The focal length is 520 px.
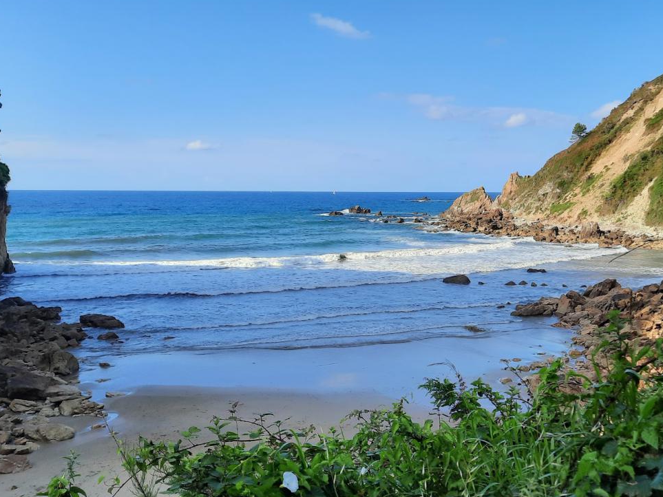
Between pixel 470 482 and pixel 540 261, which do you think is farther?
pixel 540 261

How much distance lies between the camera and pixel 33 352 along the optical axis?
1483cm

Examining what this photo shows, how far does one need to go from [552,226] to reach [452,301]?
36740 mm

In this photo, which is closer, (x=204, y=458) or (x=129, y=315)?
(x=204, y=458)

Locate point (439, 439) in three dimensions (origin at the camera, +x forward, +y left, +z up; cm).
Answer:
(247, -52, -92)

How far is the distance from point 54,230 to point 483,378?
59.6 m

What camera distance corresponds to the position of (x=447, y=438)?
247 centimetres

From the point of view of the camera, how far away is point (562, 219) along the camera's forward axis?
5273cm

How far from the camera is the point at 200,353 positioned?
48.2 feet

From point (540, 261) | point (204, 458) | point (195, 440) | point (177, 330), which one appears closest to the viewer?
point (204, 458)

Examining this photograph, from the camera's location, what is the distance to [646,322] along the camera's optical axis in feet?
43.4

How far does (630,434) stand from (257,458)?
161 cm

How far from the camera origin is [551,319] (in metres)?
16.6

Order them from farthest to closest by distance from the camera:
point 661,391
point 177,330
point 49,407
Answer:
point 177,330 → point 49,407 → point 661,391

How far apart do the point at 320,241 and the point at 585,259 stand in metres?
24.0

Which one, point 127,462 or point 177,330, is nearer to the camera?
point 127,462

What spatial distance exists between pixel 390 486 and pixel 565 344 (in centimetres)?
1188

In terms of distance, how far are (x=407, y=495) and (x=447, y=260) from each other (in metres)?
32.6

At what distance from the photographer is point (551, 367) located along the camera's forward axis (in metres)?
2.77

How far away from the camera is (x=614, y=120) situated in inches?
2385

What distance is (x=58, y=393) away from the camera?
11.2 m

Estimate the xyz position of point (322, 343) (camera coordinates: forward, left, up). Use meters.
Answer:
(15.00, 0.23, -2.72)

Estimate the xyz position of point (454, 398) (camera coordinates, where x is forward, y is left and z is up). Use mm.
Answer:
(3243, -780, -949)
